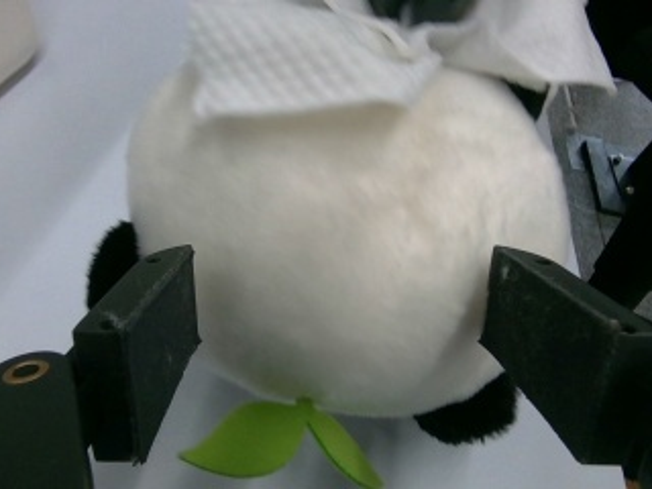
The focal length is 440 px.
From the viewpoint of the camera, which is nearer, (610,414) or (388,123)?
(610,414)

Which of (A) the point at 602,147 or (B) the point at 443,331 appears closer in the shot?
(B) the point at 443,331

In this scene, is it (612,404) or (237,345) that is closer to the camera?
(612,404)

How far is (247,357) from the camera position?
0.100m

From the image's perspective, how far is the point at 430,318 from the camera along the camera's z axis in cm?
10.6

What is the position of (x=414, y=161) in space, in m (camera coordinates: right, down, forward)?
(0.021, -0.020, 0.108)

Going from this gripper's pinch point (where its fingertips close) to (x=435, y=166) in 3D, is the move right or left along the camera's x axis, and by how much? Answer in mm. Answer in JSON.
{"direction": "right", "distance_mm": 23}

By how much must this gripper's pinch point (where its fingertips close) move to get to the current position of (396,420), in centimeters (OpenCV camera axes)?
(2.3, 5.9, 5.4)

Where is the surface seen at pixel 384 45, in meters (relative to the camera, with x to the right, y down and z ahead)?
(0.014, -0.048, 0.107)

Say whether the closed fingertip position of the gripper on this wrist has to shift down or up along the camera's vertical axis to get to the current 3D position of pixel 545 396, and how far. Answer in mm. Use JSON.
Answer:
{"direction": "down", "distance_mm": 19}

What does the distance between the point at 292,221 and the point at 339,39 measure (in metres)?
0.042

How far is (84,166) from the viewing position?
22.5cm

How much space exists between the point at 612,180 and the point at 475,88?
53.34 inches

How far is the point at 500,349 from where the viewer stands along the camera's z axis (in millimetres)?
92

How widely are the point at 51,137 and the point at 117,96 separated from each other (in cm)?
4.7

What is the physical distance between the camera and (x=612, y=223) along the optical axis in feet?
3.844

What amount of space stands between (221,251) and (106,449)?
1.98 inches

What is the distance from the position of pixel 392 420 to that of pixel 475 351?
0.080 meters

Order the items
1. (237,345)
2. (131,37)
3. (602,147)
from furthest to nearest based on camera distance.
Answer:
1. (602,147)
2. (131,37)
3. (237,345)

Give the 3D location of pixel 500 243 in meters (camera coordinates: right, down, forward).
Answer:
(0.040, 0.000, 0.104)

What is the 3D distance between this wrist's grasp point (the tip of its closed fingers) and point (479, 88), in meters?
0.063

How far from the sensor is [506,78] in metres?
0.128

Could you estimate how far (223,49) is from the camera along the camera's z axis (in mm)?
101

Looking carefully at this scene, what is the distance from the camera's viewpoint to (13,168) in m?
0.218

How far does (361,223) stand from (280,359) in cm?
4.0

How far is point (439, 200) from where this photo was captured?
0.352ft

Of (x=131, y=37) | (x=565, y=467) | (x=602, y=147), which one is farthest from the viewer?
(x=602, y=147)
